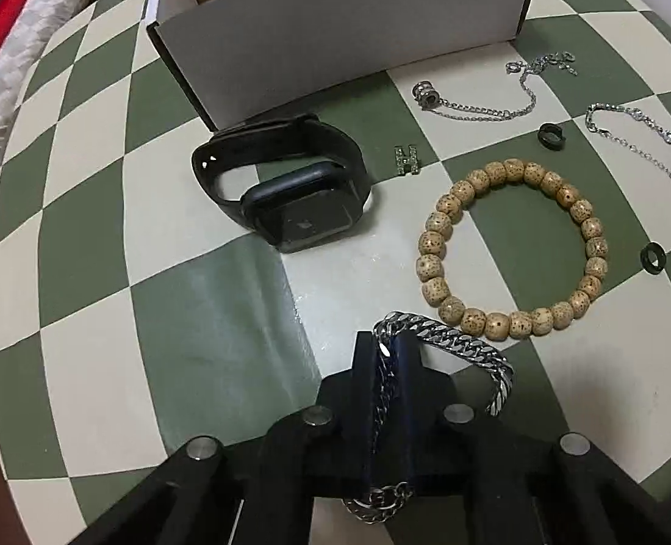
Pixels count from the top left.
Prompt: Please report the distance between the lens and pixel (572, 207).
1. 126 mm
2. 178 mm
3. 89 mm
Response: 1.

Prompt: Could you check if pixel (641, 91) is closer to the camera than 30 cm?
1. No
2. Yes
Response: 2.

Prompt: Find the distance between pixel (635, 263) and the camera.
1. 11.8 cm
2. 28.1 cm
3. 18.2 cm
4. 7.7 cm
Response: 1.

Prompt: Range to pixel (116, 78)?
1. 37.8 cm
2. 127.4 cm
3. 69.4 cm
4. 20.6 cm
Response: 4.

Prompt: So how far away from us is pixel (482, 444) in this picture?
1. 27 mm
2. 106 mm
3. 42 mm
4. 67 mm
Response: 4.

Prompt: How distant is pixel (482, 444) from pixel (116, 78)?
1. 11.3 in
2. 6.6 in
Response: 1.

